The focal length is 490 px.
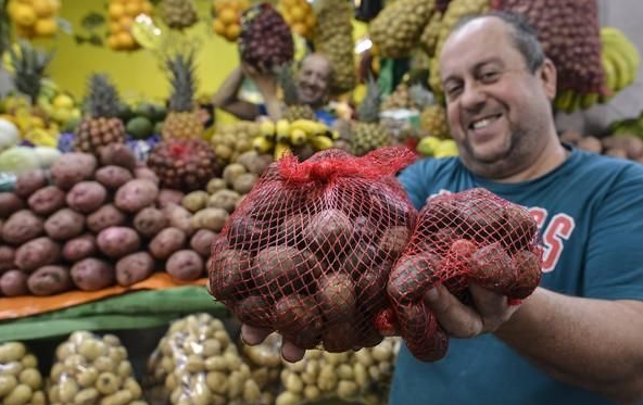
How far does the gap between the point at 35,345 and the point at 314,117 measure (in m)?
1.82

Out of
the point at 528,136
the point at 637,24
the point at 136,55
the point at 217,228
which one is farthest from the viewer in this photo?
the point at 136,55

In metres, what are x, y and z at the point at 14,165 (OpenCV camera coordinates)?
(-1.60, -0.19, 2.57)

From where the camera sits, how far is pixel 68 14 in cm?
989

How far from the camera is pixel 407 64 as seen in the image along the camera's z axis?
403 centimetres

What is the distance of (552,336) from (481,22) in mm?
1091

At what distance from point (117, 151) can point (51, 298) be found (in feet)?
2.50

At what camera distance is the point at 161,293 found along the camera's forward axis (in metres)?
2.20

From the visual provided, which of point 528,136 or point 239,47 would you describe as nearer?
point 528,136

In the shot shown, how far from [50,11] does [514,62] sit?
11.8ft

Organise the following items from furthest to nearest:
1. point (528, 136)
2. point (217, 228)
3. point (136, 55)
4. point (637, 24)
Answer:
point (136, 55) > point (637, 24) > point (217, 228) > point (528, 136)

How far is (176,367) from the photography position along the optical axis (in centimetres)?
209

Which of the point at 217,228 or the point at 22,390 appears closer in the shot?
the point at 22,390

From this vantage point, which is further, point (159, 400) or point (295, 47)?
point (295, 47)

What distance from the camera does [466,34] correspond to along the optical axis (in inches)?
66.3

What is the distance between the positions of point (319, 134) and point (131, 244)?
1.09m

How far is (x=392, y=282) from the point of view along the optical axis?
82 cm

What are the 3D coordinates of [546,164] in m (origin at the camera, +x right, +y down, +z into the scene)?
(0.78, -0.13, 1.69)

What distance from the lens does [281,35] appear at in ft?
10.4

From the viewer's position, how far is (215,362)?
2070mm

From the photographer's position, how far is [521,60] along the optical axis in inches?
65.7

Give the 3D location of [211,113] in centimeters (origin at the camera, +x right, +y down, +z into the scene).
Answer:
(-82, -66, 366)

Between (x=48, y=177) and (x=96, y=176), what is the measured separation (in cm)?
26
